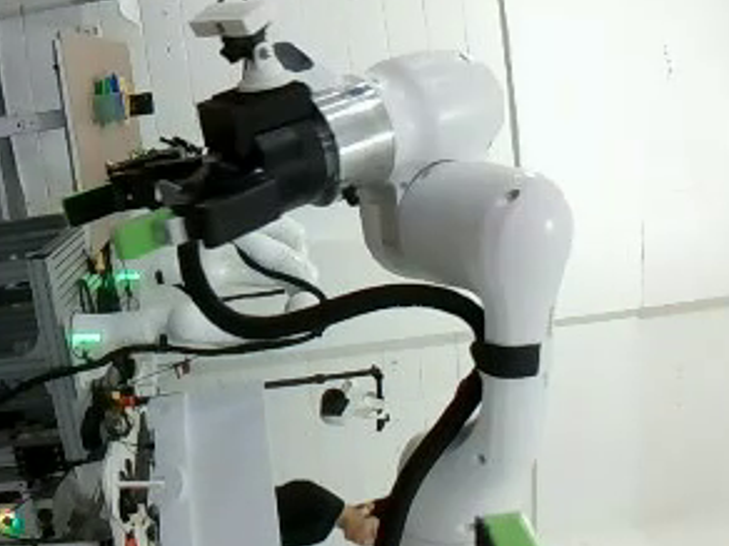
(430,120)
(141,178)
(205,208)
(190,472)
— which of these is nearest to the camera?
(205,208)

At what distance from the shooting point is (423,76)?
659mm

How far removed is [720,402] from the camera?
4084 mm

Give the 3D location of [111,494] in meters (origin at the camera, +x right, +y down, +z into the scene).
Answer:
(-0.678, 0.605, 2.342)

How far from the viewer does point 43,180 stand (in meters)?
3.672

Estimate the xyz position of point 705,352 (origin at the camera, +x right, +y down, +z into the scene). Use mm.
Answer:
(1600, 353, 4035)

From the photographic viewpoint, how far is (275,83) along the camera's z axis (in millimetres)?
607

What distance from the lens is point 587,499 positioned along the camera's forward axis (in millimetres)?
4180

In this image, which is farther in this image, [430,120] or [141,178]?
[430,120]

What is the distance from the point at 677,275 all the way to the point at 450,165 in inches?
141.03

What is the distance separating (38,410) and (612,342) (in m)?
2.549

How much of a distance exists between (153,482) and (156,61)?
1.994 meters

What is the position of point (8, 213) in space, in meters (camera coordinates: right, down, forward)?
(-1.516, -0.268, 3.681)

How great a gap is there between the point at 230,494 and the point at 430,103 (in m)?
2.053

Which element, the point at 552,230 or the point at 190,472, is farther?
the point at 190,472

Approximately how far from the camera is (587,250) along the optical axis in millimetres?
3955

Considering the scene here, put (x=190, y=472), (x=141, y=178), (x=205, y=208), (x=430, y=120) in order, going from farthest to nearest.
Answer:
(x=190, y=472) → (x=430, y=120) → (x=141, y=178) → (x=205, y=208)

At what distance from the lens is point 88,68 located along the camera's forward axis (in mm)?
2622

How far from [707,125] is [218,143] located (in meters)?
3.677

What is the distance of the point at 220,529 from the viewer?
8.209ft

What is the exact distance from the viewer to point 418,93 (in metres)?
0.650

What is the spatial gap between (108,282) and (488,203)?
7.369 ft
